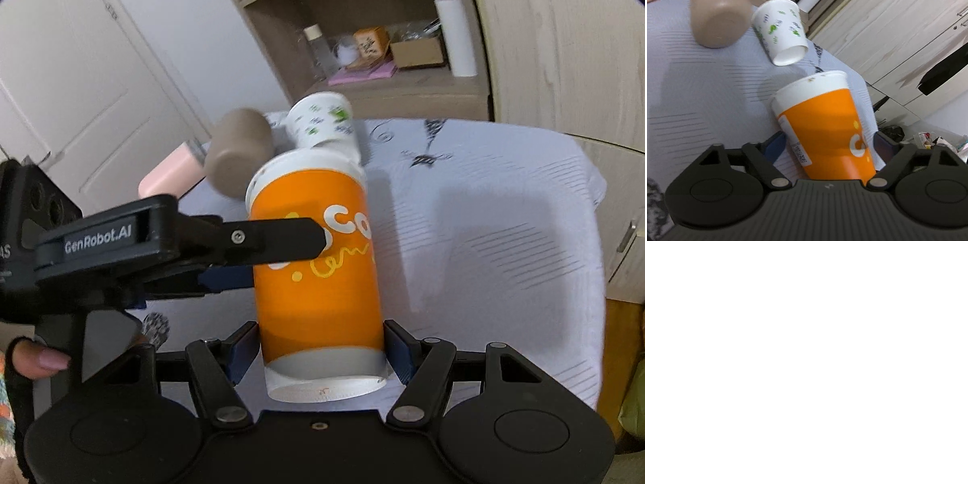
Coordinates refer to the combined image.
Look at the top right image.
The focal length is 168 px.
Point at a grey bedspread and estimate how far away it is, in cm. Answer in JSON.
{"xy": [702, 95], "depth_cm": 13.0}
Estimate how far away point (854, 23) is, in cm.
53.6
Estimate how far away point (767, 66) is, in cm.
21.2
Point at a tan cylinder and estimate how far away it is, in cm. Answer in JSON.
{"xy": [718, 5], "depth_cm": 11.5}
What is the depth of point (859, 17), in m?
0.521
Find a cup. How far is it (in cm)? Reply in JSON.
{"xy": [826, 126], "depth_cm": 13.0}
